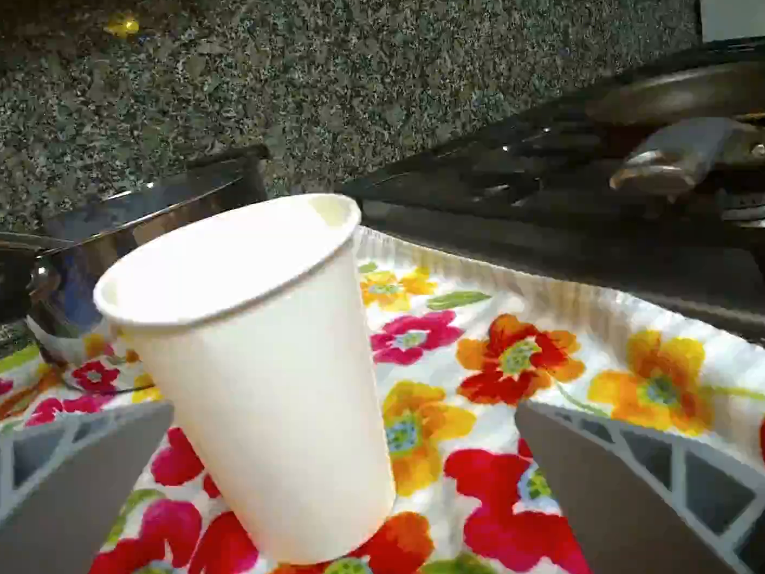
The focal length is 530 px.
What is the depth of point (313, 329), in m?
0.14
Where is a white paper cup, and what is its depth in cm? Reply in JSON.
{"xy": [238, 307], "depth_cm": 12.3}
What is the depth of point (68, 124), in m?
0.51
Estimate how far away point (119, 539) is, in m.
0.20
